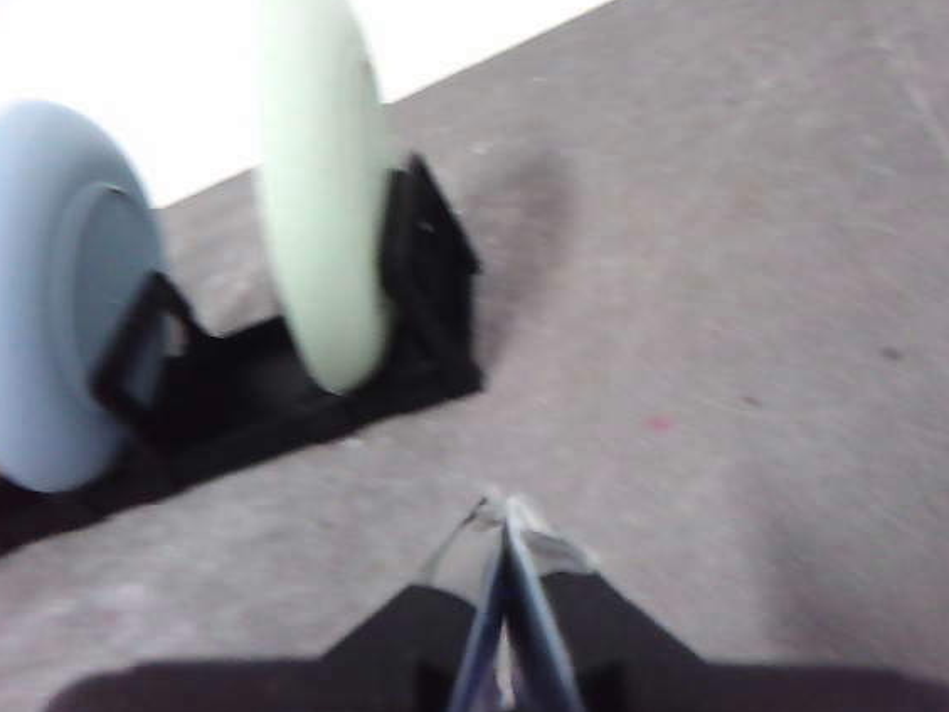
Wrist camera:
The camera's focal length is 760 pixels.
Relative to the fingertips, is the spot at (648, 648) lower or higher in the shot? lower
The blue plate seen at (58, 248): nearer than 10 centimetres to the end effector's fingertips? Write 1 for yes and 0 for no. 0
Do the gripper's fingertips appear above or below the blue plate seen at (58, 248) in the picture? below
